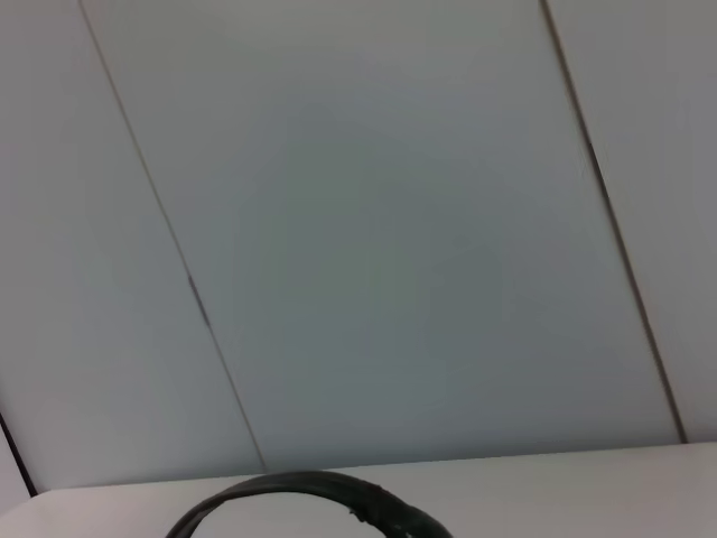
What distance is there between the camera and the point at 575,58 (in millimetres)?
421

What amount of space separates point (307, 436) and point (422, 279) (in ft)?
0.696

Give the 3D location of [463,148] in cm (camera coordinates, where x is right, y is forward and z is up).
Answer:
(6.8, 47.5, 8.6)

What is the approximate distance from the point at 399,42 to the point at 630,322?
0.247 metres

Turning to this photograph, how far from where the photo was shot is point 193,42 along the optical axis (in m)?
0.567

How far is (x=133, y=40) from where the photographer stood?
59.8 cm

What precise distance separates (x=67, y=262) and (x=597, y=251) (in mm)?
548

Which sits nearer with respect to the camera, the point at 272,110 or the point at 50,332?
the point at 272,110

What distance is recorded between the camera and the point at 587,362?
18.80 inches

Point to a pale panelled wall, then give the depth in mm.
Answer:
[391, 225], 524 mm

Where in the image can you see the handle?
(325, 493)

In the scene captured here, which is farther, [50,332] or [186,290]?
[50,332]

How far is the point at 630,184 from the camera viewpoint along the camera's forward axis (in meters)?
0.427

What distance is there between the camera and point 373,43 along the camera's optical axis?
48.6 centimetres

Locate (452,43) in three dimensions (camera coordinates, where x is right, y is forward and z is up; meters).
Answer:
(0.058, 0.457, 0.152)

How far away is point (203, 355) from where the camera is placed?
26.55 inches

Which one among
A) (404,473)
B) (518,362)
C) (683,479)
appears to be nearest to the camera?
(683,479)

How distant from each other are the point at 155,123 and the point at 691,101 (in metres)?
0.439

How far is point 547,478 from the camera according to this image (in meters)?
0.470
